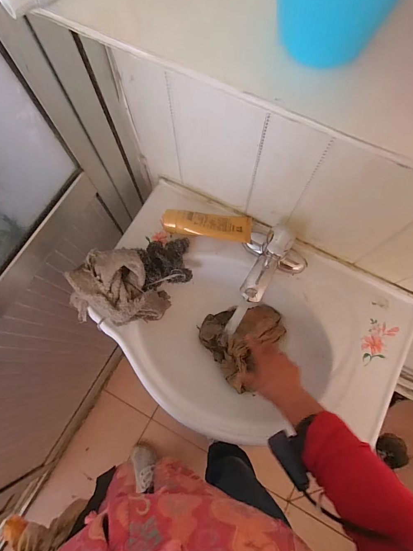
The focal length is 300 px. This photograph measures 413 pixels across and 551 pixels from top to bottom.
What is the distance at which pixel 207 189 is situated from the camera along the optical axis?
0.629 m

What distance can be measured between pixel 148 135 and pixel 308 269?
0.408m

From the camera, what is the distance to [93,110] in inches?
18.51

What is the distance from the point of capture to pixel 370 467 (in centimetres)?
35.9

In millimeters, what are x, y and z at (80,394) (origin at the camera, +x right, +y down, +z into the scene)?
(-466, 440, 1120)

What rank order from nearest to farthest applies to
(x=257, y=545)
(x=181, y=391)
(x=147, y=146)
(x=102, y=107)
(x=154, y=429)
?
1. (x=257, y=545)
2. (x=102, y=107)
3. (x=181, y=391)
4. (x=147, y=146)
5. (x=154, y=429)

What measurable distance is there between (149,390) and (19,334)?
0.285 metres

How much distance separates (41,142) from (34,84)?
0.078 metres

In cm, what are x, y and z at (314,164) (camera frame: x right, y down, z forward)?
(15.1, -15.6, 42.4)

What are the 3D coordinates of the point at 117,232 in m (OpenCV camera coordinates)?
(-0.213, -0.104, 0.729)

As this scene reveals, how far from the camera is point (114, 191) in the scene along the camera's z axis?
2.105 feet

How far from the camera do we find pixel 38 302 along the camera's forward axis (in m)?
0.603

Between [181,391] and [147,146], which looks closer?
[181,391]

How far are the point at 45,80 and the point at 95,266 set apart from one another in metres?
0.303

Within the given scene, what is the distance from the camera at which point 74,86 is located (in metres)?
0.419

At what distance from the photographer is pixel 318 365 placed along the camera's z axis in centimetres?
60.8

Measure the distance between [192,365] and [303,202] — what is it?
38.1 centimetres

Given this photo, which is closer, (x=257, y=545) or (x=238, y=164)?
(x=257, y=545)

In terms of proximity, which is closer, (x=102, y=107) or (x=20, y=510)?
(x=102, y=107)

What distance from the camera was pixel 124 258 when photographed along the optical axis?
1.816 ft

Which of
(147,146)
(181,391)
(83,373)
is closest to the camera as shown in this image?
(181,391)

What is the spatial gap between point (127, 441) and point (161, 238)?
1.045 m

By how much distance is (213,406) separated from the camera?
0.546 meters
